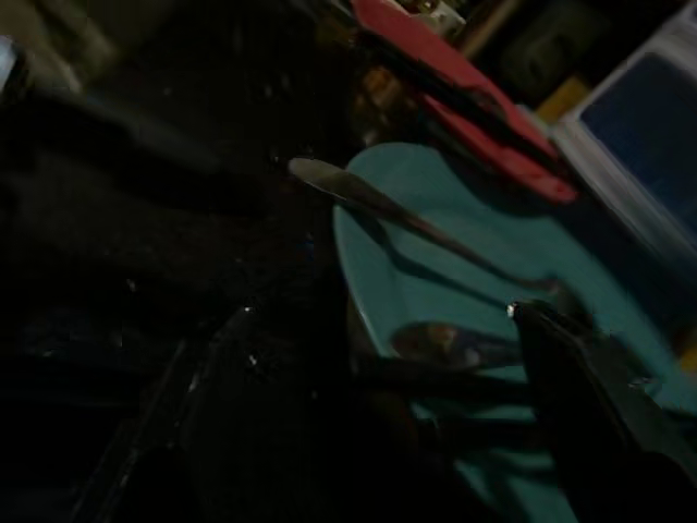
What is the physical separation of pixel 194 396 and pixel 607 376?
0.233ft

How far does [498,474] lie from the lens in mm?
120

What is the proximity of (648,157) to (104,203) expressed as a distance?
42.6cm

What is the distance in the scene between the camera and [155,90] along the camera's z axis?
24.4 cm

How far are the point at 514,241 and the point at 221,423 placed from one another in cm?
22.0

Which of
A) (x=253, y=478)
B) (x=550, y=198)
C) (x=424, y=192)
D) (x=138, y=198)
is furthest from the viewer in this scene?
(x=550, y=198)

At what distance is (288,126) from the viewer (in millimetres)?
297

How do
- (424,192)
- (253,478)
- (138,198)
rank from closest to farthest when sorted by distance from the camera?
1. (253,478)
2. (138,198)
3. (424,192)

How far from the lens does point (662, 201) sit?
1.205 ft

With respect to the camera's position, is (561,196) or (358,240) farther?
(561,196)

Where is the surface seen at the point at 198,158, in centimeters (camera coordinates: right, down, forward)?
(-7.8, -4.9, 22.8)

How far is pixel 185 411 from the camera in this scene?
0.071m

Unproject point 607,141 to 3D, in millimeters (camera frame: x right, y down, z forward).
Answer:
(247, -108, 421)

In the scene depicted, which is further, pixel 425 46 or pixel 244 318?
pixel 425 46

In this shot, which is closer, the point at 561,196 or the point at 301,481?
the point at 301,481

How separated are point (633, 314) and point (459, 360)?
7.56 inches

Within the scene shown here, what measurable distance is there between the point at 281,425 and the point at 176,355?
0.263 ft

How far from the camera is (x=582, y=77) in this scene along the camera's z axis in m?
0.637

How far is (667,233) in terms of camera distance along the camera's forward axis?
352 mm

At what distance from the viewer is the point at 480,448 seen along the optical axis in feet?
0.384

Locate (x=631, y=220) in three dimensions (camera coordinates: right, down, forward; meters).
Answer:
(0.238, -0.028, 0.371)

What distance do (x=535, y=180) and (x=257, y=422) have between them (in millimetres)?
239

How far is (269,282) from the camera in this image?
196mm
